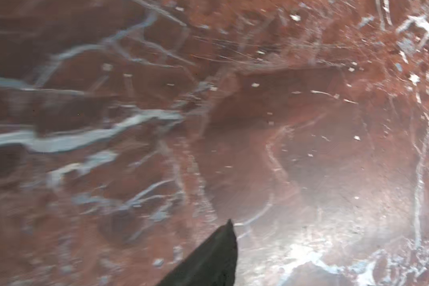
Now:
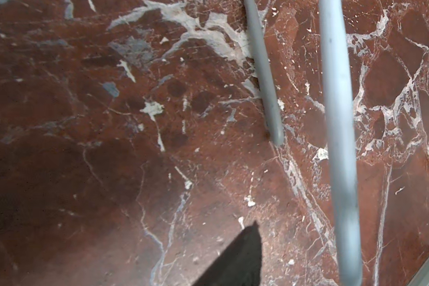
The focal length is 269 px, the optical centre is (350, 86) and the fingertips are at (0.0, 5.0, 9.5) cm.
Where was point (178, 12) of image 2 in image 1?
[423, 21]
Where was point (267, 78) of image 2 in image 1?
out of view
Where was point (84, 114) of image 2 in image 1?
[389, 79]
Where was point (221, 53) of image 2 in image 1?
out of view
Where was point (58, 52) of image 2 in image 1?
[380, 47]
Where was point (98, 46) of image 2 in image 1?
[392, 43]
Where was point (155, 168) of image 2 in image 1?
[416, 112]
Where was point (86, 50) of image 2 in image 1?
[389, 46]
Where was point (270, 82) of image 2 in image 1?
out of view
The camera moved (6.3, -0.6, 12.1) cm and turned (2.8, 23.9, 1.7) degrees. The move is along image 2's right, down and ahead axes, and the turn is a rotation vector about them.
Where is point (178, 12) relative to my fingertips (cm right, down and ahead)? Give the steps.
In image 1: (423, 21)
Lens distortion: small
Corrected for the turn = (423, 21) rotated by (-2.8, -23.9, -1.7) degrees = (307, 36)
Disparity in x = 307 - 178 = 129 px
Pixels from centre = 307 - 350 = -43 px
Depth = (focal length * move right - pixels from centre * move ahead) / disparity = (269 * 6.3 - (-43) * 12.1) / 129 = (1694.7 - (-520.3)) / 129 = 2215 / 129 = 17.2 cm
Right of the camera: about -11.0 cm
Down from the camera: about -4.4 cm
From the fingertips = (right, down, depth) - fingertips = (-11.0, -4.4, 17.2) - (0.0, 5.0, 9.5) = (-11.0, -9.4, 7.7) cm
Between the fingers? no
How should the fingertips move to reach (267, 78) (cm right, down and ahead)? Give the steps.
In image 1: out of view, so can't triangulate
Estimated depth: about 19.4 cm
Right of the camera = (x - centre x) * depth / focal length = (267 - 350) * 19.4 / 269 = -6.0 cm
Down from the camera = (y - centre y) * depth / focal length = (78 - 86) * 19.4 / 269 = -0.6 cm
From the fingertips = (right, down, depth) - fingertips = (-6.0, -0.6, 19.4) - (0.0, 5.0, 9.5) = (-6.0, -5.6, 9.9) cm
Between the fingers? no
